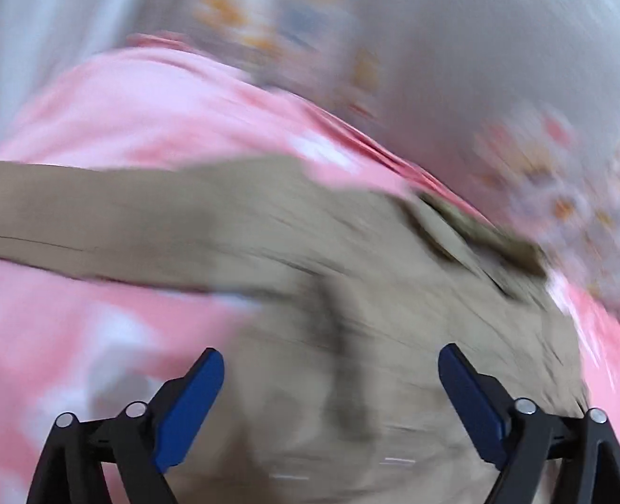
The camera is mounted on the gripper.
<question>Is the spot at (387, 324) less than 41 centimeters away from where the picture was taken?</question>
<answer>yes</answer>
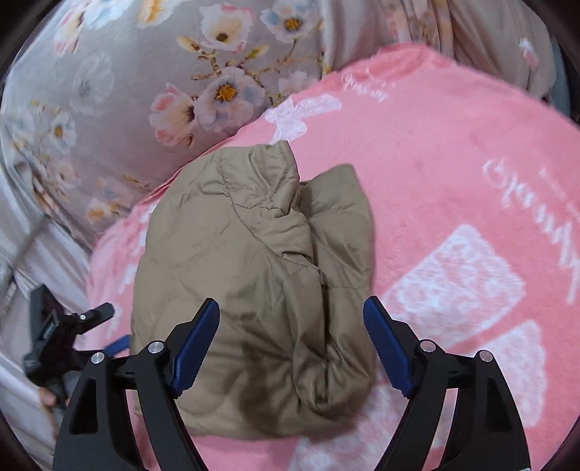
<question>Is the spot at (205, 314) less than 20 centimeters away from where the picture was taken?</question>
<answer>yes</answer>
